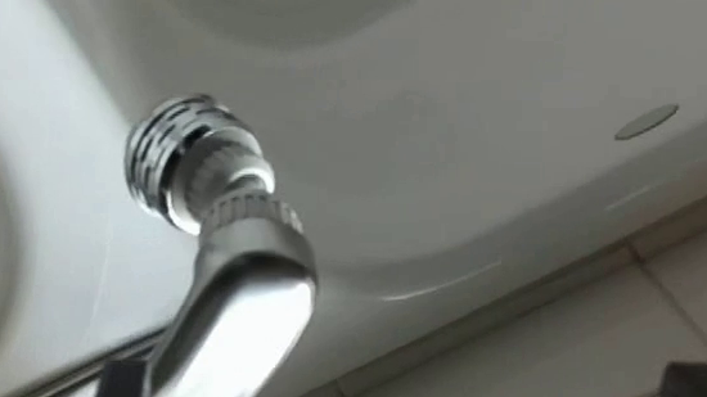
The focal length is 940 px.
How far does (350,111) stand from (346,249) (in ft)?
0.482

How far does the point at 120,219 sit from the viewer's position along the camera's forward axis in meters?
0.398

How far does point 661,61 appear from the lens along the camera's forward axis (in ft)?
1.641

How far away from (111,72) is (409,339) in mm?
191

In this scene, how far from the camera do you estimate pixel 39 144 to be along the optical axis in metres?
0.375

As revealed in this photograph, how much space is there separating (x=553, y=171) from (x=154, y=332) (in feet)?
0.670

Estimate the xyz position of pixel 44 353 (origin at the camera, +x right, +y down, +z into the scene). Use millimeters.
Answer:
(-143, 71, 417)

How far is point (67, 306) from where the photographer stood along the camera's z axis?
40.9cm

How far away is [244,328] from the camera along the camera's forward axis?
204 mm

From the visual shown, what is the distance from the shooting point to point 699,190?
46.3 cm

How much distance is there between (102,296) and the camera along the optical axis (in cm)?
41.1

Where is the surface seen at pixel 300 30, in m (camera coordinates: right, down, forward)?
(-0.037, -0.111, 0.642)

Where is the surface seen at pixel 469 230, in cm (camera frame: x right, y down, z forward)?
(5.4, 1.6, 46.3)

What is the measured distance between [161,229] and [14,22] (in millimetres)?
106

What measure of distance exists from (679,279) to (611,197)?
0.158 feet

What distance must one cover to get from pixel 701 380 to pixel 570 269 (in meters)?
0.319

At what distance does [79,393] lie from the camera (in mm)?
428

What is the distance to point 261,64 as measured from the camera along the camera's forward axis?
636 millimetres
